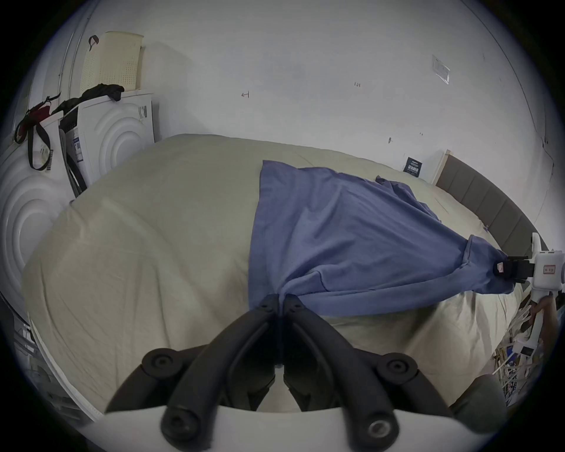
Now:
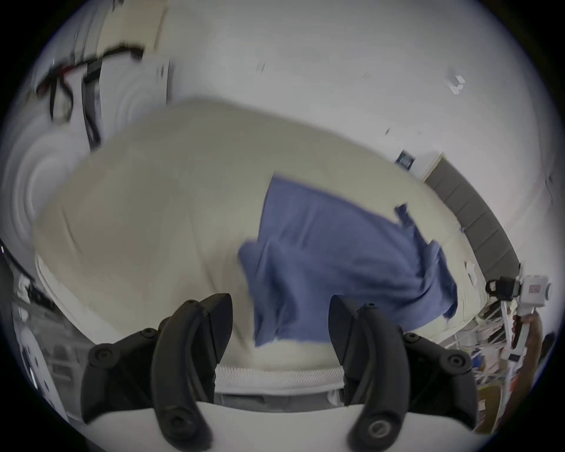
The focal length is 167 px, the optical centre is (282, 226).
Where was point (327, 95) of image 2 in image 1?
[320, 111]
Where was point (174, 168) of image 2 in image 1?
[141, 221]
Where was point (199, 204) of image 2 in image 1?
[167, 276]
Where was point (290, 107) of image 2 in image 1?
[283, 131]
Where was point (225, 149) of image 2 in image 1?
[207, 188]
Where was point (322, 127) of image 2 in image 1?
[320, 148]
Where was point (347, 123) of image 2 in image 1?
[347, 138]
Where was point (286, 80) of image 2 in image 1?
[274, 102]
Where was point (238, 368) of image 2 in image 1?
out of view
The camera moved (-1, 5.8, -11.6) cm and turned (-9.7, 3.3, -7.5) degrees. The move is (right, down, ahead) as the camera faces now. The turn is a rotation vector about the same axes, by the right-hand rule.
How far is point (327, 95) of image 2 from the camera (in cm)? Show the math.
Match in image 1: (320, 111)
Lens distortion: too large to triangulate
Depth by eye ≈ 83.2 cm
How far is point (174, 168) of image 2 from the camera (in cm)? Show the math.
Match in image 1: (141, 221)
Lens distortion: too large to triangulate
Depth by eye ≈ 33.8 cm
